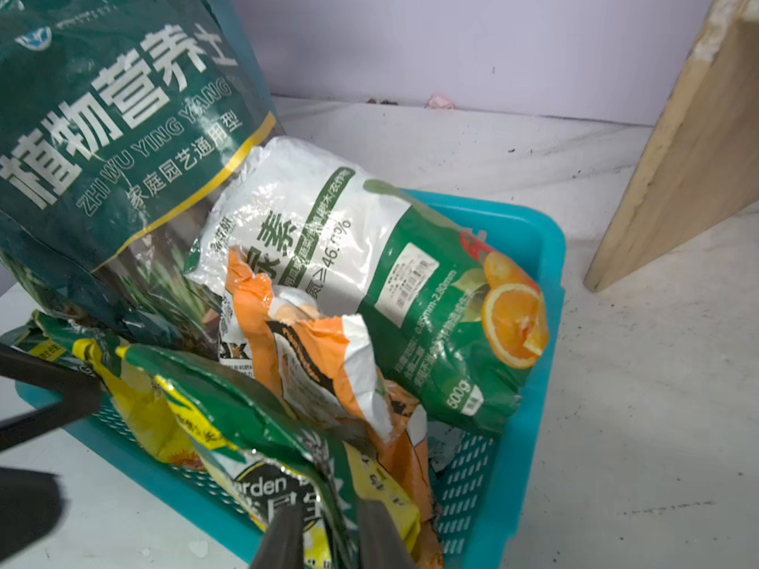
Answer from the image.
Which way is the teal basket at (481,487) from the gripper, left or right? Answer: right
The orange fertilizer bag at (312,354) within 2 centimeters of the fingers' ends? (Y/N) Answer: N
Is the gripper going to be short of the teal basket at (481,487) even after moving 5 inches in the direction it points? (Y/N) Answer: N
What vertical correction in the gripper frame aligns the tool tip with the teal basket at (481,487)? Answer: 7.5 centimeters down
